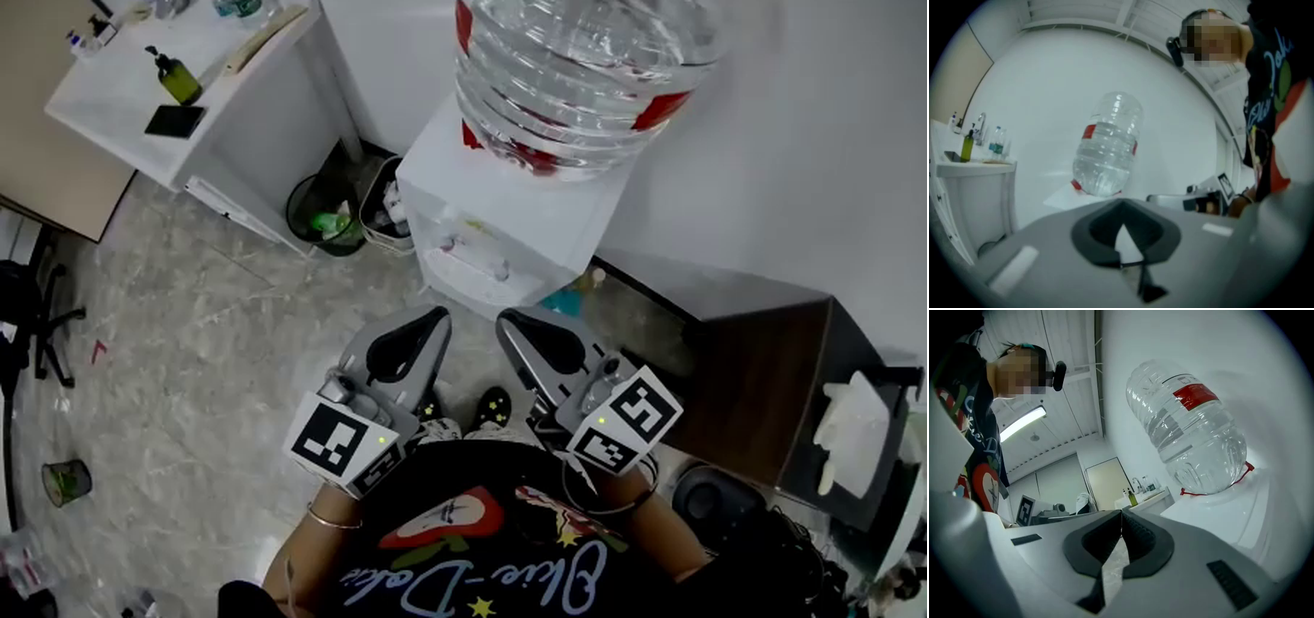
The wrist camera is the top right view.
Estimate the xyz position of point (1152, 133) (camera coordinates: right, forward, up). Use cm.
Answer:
(24.0, 70.5, 16.4)

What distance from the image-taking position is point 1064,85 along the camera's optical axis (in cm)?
53.5

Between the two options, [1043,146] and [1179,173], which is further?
[1179,173]

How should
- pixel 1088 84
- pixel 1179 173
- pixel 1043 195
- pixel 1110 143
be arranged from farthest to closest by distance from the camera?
pixel 1179 173
pixel 1088 84
pixel 1043 195
pixel 1110 143

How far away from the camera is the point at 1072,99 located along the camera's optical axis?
547 millimetres

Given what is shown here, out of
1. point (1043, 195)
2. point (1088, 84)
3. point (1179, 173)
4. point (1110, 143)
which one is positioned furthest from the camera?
point (1179, 173)

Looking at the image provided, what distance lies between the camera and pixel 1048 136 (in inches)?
19.05

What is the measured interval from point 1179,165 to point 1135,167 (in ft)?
1.510

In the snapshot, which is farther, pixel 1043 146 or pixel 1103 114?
pixel 1043 146

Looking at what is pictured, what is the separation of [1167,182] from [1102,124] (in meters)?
0.693

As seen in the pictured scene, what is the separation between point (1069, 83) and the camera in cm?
54.6

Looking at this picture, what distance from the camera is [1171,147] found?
0.755 meters

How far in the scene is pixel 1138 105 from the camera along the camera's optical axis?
0.373 metres

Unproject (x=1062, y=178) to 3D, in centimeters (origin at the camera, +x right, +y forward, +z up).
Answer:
(-36.9, 49.0, -15.4)

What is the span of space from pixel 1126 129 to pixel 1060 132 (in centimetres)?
45.5

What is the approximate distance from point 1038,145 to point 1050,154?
0.356 ft

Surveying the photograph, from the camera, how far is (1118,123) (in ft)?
1.042

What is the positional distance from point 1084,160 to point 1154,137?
1.931 ft

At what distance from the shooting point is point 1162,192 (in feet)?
2.246

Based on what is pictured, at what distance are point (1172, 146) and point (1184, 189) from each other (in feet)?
1.521

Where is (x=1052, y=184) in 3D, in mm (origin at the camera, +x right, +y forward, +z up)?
(-432, 461, -195)

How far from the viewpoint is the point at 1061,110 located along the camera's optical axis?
1.706 ft

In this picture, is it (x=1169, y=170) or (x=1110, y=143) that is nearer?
(x=1110, y=143)
